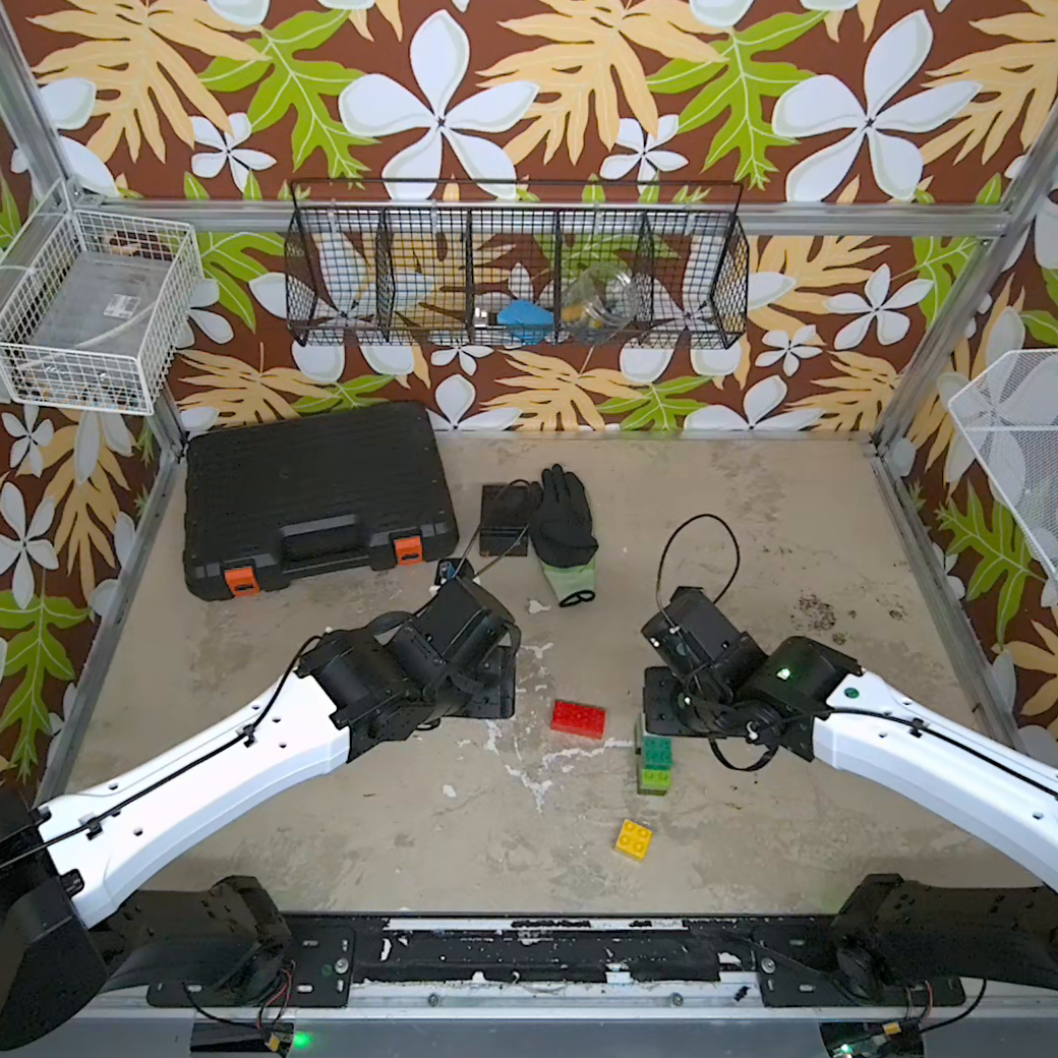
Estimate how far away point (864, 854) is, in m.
0.830
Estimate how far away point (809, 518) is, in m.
1.131
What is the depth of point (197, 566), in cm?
98.2
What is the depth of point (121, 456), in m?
1.100
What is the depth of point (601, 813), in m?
0.856
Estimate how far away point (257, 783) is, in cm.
47.3
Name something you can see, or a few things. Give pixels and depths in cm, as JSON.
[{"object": "dark green 2x4 lego brick", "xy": [659, 752], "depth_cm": 84.5}, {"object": "black and green glove", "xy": [564, 541], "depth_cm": 107.9}, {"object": "black plastic tool case", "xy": [327, 491], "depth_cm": 108.5}, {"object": "small black box", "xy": [506, 520], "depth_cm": 106.1}, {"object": "black base rail", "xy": [769, 970], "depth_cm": 75.2}, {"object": "black wire basket", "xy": [385, 265], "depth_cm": 98.5}]
